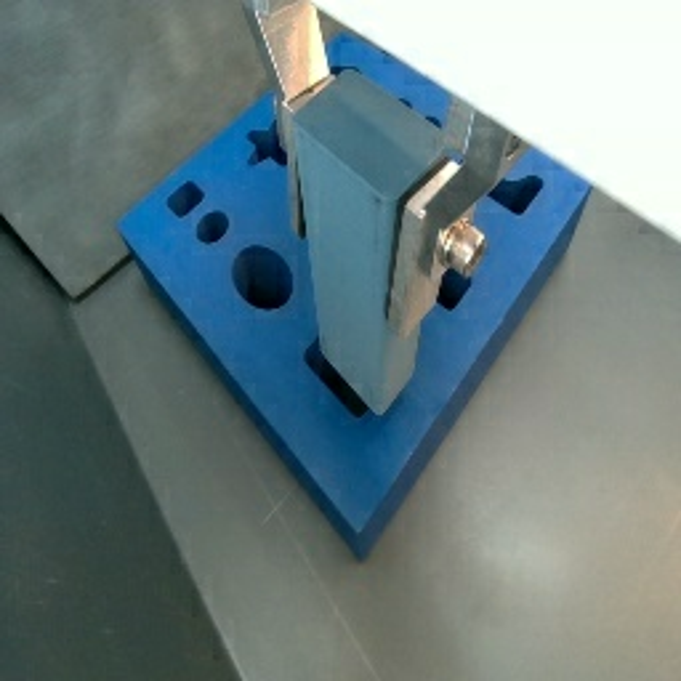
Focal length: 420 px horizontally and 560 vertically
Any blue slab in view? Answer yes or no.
yes
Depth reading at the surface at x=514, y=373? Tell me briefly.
The surface at x=514, y=373 is at a depth of 26.1 cm.
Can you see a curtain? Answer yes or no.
no
